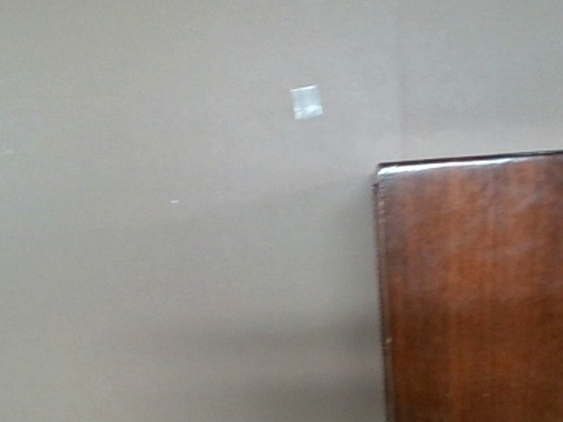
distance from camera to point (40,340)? The z-distance from the camera to point (40,340) is 60.8 centimetres.
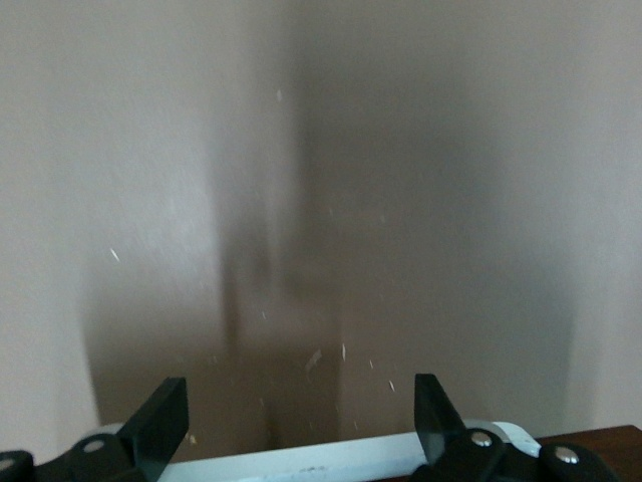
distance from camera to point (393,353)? The z-distance from the camera to point (393,353) is 28.8 centimetres.
